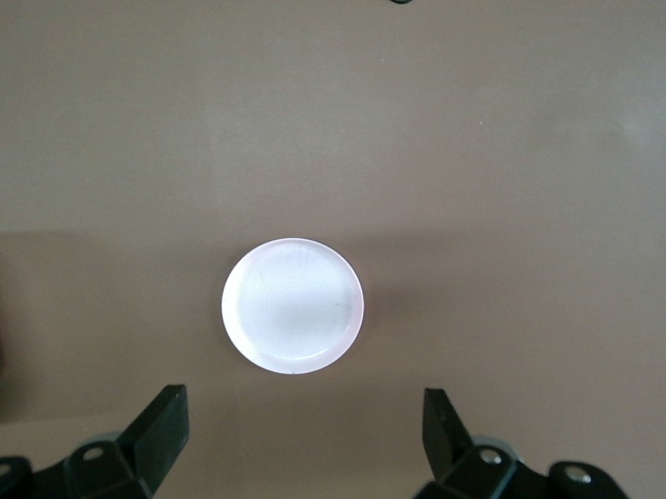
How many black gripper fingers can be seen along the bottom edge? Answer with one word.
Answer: Two
How much distance separates the camera from the thing near 293,306?
Answer: 544 millimetres.
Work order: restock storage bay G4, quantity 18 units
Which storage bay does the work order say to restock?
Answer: G4
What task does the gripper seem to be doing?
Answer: reaching for a round white dish
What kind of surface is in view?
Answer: a plain, smooth greyish-brown surface
The thing near 293,306 — how wide is it in reality?
Answer: 188 millimetres.
